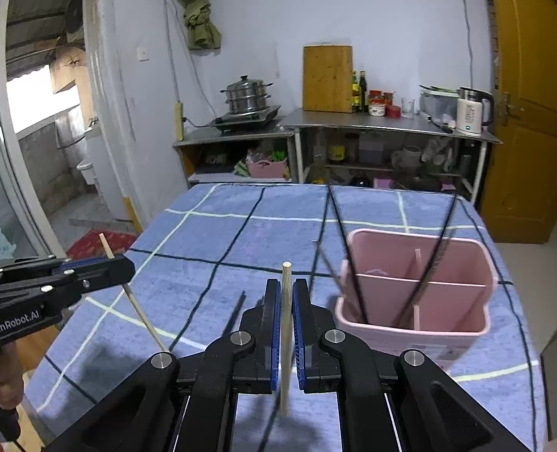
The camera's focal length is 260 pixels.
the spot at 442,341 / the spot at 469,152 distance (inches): 61
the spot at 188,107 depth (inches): 57
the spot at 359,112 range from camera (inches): 55
